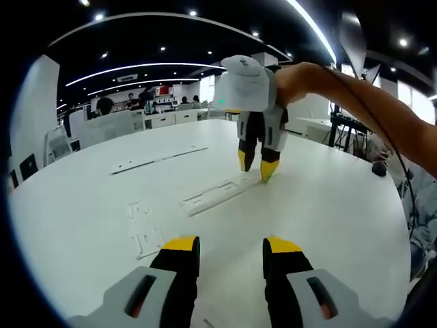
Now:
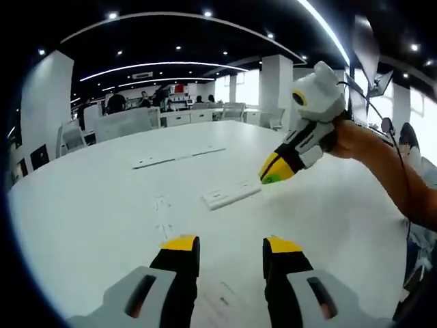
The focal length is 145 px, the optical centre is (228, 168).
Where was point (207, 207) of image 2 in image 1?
[186, 213]
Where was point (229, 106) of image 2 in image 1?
[213, 105]
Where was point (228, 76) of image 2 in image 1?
[213, 76]
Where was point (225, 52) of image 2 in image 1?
[210, 52]
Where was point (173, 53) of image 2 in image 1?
[158, 54]
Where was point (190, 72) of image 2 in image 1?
[174, 73]
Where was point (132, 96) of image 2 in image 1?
[118, 99]
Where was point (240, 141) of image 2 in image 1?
[223, 139]
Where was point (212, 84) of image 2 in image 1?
[197, 84]
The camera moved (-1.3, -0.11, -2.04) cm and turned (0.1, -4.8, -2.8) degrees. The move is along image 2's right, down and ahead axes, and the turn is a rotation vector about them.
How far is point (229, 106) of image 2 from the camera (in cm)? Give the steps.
In image 1: (213, 105)
Lens distortion: too large to triangulate
Depth by eye ~ 245.0 cm
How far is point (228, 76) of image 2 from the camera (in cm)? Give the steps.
In image 1: (213, 76)
Lens distortion: too large to triangulate
Depth by eye ~ 528.3 cm
